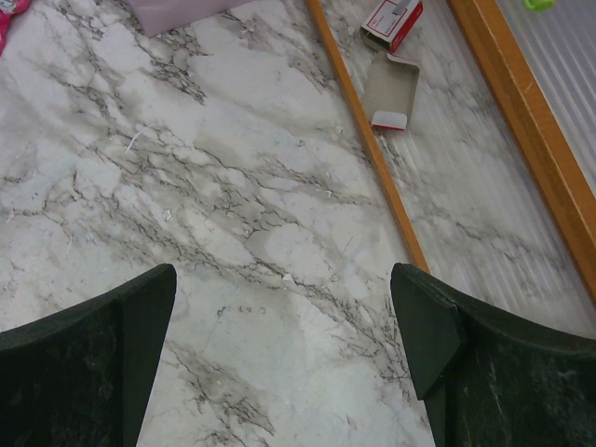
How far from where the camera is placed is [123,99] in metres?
0.351

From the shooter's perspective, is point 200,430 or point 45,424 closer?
point 45,424

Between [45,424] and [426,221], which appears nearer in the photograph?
[45,424]

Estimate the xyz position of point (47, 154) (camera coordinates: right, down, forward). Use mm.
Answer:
(-229, -65, 329)

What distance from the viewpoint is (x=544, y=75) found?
0.423 m

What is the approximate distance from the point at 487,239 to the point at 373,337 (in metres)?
0.156

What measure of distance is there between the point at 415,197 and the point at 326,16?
0.226 m

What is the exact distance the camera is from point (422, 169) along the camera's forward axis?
0.380m

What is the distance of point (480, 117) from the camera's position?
0.405 meters

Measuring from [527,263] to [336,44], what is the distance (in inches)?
12.08

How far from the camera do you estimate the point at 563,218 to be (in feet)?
0.706

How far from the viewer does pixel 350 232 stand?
35.3 cm

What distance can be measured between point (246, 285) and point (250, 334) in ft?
0.141

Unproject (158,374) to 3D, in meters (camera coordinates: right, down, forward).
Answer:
(-0.117, 0.124, 0.302)

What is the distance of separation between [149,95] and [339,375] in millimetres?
318

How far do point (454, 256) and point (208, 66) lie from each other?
31.4 cm

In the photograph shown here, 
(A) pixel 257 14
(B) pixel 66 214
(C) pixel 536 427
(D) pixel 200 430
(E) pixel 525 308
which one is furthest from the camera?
(A) pixel 257 14

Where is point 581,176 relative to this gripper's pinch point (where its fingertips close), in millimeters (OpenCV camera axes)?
(174, -47, 66)

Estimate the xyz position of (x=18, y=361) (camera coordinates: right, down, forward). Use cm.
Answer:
(-5.0, 2.4, 6.4)

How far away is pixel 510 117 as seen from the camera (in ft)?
1.300

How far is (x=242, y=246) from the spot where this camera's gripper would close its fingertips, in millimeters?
192

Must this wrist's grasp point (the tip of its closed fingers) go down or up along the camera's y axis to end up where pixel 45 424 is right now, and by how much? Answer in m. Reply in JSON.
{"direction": "down", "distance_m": 0.021}

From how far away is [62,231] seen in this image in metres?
0.316

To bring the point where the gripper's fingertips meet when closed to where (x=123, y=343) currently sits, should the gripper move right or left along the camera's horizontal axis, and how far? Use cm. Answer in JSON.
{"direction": "left", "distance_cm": 4.3}

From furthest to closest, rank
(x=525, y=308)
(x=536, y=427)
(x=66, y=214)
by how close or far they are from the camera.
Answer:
(x=525, y=308)
(x=66, y=214)
(x=536, y=427)

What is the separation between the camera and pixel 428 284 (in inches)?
4.53
